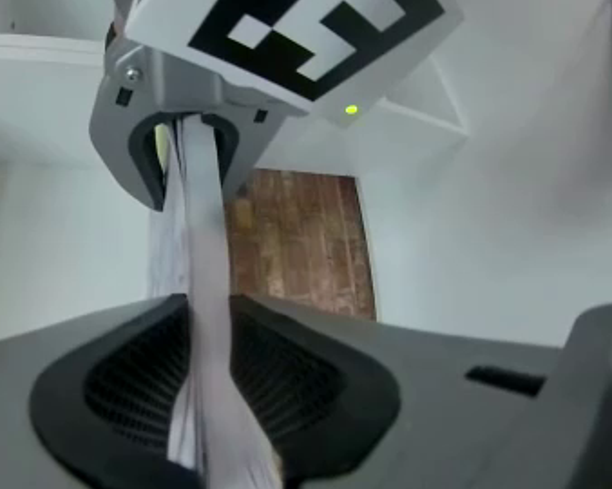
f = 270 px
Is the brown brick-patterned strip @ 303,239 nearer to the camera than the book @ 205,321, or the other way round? The book is nearer the lens.
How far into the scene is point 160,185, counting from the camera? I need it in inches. It's 5.8 inches away.
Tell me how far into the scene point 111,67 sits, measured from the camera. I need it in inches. 2.8 inches from the camera.
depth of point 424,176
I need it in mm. It's 567 millimeters away.
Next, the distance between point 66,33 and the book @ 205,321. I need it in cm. I'd say 58.9 centimeters.
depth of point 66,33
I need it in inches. Around 10.7 inches.
